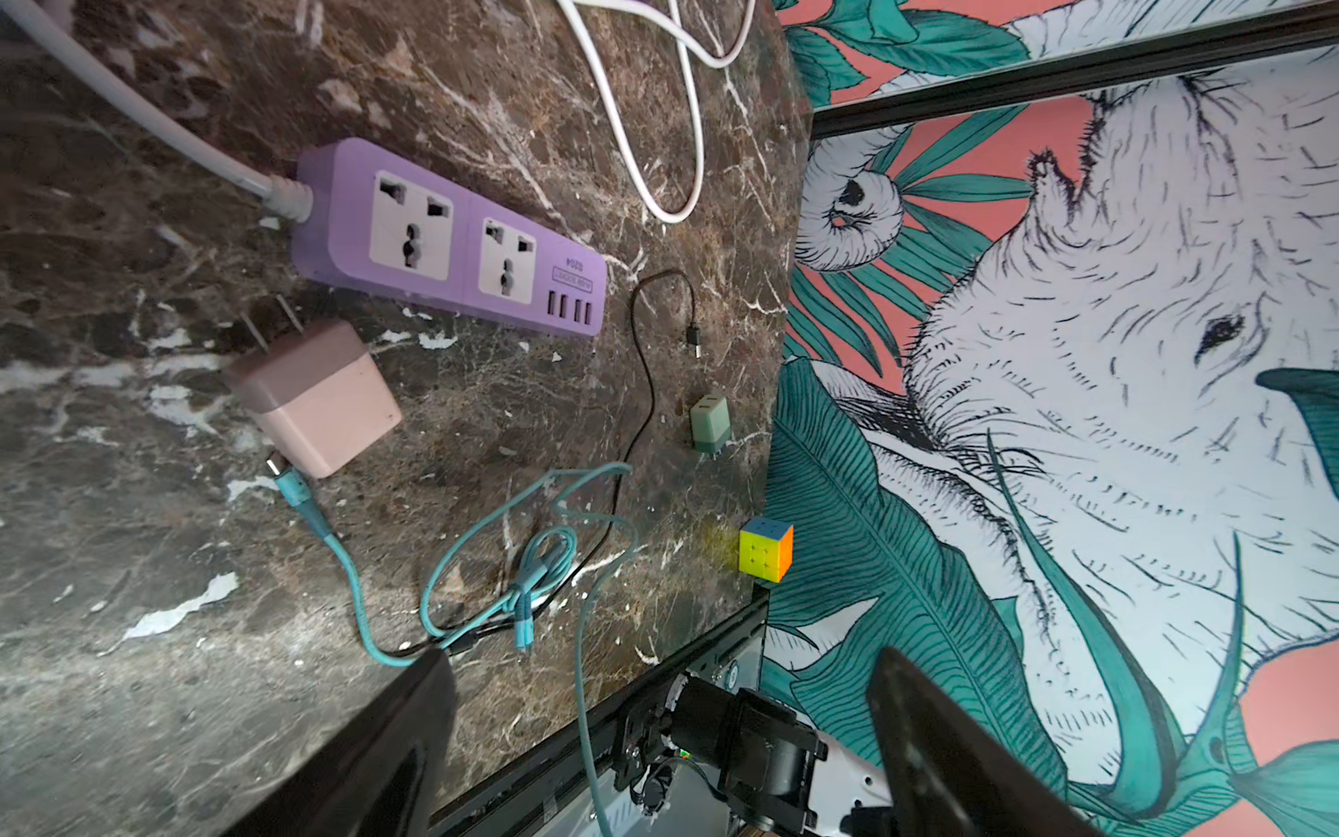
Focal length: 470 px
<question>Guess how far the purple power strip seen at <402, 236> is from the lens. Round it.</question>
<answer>Approximately 8 in</answer>
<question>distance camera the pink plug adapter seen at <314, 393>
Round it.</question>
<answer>Approximately 7 in</answer>
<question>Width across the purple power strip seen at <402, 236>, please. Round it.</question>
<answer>Approximately 2 in</answer>
